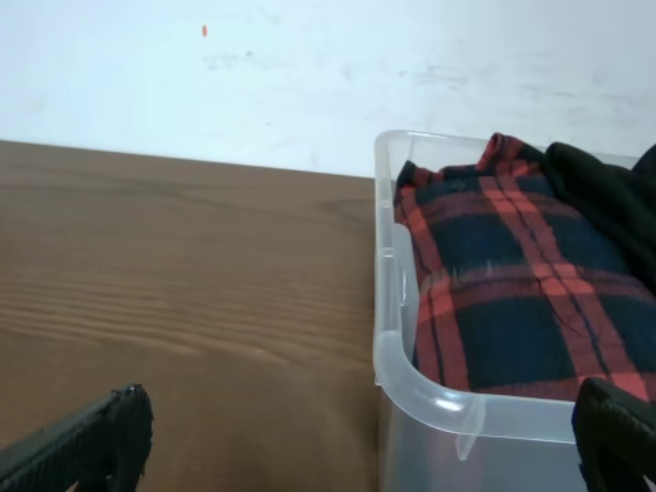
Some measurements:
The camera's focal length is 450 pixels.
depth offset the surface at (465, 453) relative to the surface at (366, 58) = -15 in
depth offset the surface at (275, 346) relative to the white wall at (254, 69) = -9 in
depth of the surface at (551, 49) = 20 in
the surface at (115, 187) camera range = 21 in
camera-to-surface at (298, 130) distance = 23 in
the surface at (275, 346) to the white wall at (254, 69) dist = 14 in
